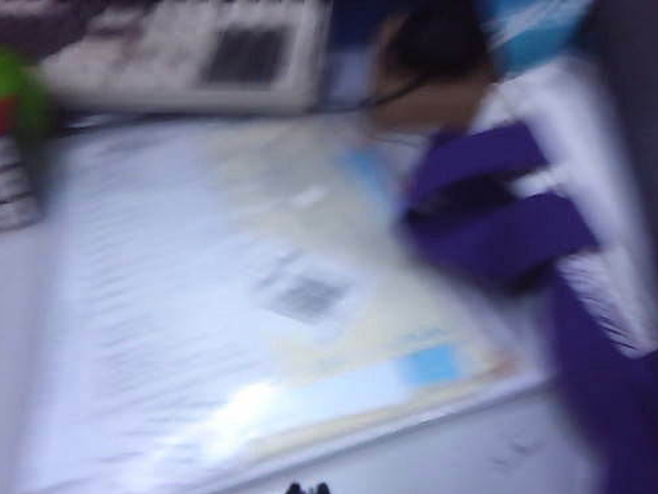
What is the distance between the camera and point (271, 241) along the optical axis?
1.097 feet

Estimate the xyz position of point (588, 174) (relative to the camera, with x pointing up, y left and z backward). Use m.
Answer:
(0.036, -0.127, -0.291)

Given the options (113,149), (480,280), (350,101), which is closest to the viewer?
(480,280)

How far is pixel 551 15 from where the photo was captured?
1.485 ft

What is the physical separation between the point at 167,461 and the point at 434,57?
13.77 inches

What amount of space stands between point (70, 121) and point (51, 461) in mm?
298

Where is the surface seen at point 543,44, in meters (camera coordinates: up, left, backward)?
(0.150, -0.158, -0.441)

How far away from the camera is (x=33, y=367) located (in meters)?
0.280

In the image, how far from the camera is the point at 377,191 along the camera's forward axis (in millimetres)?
377

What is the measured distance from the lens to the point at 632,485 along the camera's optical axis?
0.206m

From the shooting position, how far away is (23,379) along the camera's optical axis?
276 millimetres

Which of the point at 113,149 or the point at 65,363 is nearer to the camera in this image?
the point at 65,363

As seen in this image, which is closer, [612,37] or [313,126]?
[612,37]

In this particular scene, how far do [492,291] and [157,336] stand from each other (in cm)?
16.2

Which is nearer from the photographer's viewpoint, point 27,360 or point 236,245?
point 27,360

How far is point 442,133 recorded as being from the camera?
0.399m

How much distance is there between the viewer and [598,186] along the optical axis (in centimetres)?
28.6

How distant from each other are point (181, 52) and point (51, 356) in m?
0.285

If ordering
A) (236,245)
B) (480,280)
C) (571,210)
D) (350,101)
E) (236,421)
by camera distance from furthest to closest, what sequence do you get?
(350,101)
(236,245)
(480,280)
(571,210)
(236,421)

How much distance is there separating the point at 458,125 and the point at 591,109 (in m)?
0.126

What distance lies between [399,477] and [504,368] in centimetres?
6.9

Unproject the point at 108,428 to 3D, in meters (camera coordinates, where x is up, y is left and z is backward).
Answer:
(-0.072, 0.087, -0.244)

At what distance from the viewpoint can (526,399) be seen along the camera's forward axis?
0.256 metres
